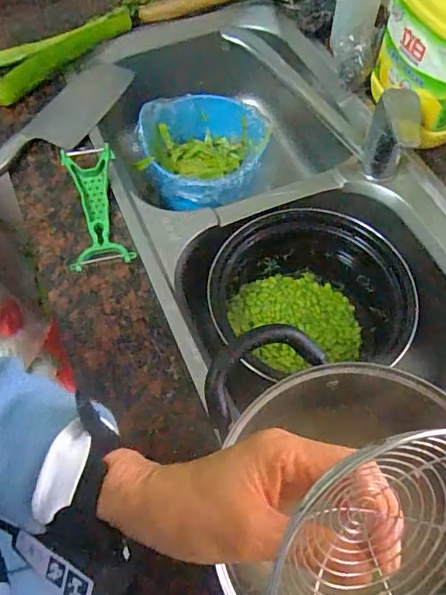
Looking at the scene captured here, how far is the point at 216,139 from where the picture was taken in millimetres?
855

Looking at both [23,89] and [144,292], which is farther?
[23,89]

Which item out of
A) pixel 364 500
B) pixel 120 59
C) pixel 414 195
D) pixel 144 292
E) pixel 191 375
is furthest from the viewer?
pixel 120 59

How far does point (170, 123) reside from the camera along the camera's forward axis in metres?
0.81

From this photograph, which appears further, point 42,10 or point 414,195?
point 42,10

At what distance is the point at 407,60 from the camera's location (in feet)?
1.96

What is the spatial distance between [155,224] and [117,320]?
0.465 feet

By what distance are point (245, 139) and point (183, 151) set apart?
109mm

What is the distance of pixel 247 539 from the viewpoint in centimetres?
20.9

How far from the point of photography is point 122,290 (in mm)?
560

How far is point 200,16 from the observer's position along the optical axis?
2.703 ft

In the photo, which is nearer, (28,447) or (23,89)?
(28,447)

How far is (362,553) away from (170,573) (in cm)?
27.7

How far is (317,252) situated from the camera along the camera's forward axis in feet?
2.11

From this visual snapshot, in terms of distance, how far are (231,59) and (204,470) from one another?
0.77 m

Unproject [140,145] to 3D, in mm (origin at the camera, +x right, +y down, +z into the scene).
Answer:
(-128, -235, 743)

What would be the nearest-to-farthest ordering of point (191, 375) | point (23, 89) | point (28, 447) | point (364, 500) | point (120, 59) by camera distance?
1. point (364, 500)
2. point (28, 447)
3. point (191, 375)
4. point (23, 89)
5. point (120, 59)

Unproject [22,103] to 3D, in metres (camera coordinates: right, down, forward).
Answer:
(-0.301, -0.290, 0.720)

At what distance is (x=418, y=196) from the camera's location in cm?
63.9

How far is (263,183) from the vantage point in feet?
2.34

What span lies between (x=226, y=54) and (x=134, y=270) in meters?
0.46

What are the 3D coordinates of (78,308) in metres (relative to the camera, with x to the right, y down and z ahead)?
(-0.166, 0.012, 0.549)
